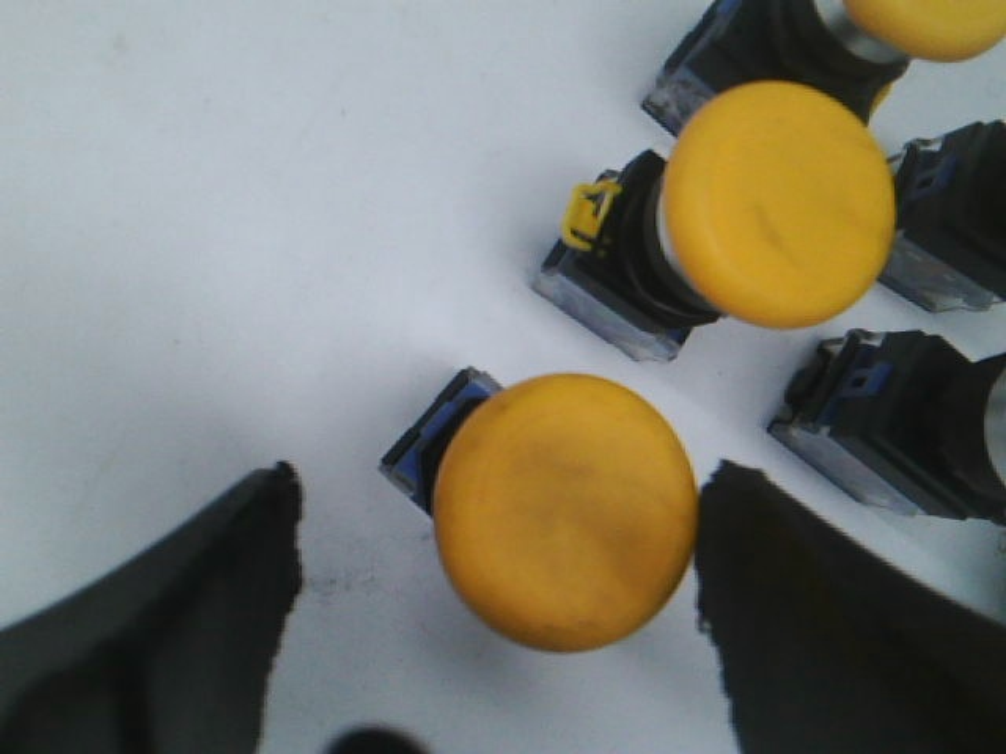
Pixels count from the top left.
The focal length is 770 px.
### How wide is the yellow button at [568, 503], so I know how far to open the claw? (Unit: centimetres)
3.7 cm

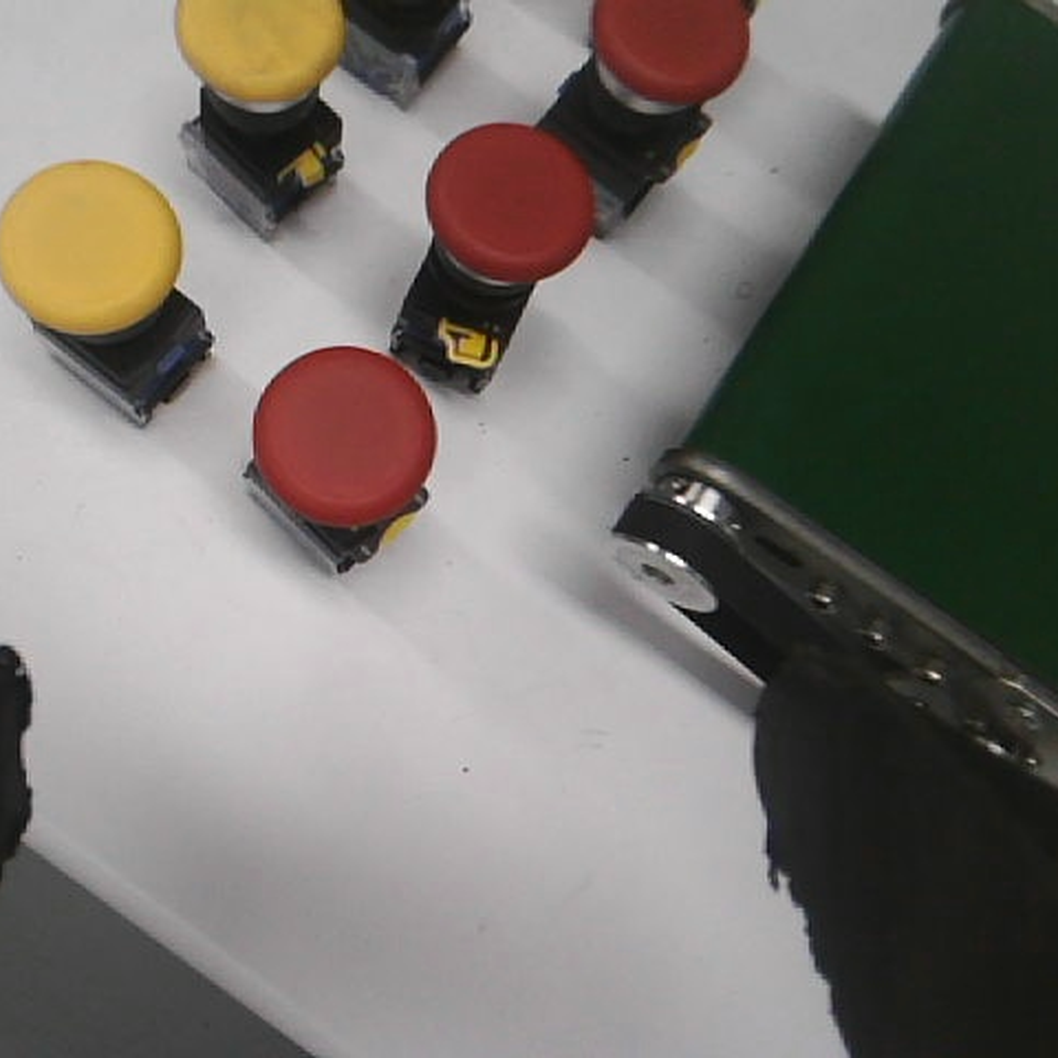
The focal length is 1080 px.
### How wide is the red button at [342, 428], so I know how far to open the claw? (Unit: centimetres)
3.7 cm

